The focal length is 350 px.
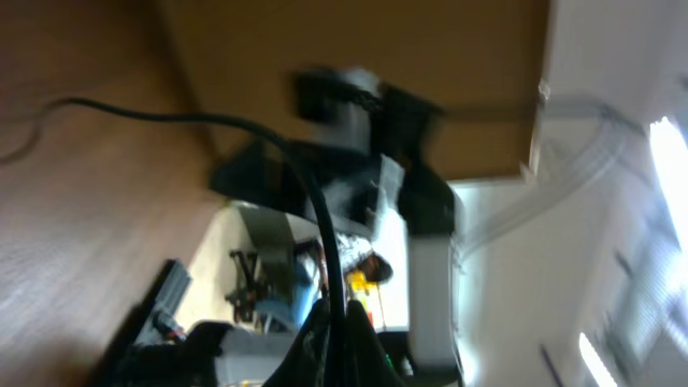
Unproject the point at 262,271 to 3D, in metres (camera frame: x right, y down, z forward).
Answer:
(-0.716, 0.676, 3.058)

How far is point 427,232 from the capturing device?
1.228 ft

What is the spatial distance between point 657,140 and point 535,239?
4.463ft

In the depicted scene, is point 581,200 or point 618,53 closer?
point 618,53

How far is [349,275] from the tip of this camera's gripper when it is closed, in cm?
281.2

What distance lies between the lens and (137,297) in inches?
22.44

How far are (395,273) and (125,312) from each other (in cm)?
245.6

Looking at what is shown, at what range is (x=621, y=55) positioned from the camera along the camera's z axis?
2.166 metres

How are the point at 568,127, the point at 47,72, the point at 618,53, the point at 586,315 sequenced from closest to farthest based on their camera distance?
1. the point at 47,72
2. the point at 618,53
3. the point at 568,127
4. the point at 586,315

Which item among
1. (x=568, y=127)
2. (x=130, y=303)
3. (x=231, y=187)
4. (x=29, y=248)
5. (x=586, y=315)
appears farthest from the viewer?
(x=586, y=315)

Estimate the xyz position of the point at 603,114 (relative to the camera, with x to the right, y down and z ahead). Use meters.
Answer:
(1.781, -0.548, 2.376)

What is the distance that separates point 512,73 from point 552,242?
2.731 m

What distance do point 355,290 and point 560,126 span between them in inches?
80.39

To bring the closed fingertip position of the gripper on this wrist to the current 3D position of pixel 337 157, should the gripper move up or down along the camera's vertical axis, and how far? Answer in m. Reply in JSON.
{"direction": "up", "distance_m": 0.064}

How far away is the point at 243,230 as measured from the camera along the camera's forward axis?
3022 millimetres

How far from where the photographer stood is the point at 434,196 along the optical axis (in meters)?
0.355

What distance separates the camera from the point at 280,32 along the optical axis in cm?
75.3

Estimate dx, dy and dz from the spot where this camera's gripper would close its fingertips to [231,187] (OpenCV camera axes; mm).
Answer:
(-90, -39, 185)

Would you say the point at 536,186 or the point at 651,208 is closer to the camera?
the point at 651,208

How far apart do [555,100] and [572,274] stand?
65.66 inches

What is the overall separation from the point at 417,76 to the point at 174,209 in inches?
23.03

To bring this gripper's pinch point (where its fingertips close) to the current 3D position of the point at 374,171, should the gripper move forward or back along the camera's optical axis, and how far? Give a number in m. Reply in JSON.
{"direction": "forward", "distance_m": 0.162}

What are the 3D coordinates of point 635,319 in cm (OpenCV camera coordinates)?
(200.8, 86.6, 238.2)

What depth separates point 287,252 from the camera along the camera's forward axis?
299.6 cm

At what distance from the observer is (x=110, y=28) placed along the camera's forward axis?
0.586m

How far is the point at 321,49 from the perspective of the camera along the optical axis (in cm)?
76.2

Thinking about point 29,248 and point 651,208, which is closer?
point 29,248
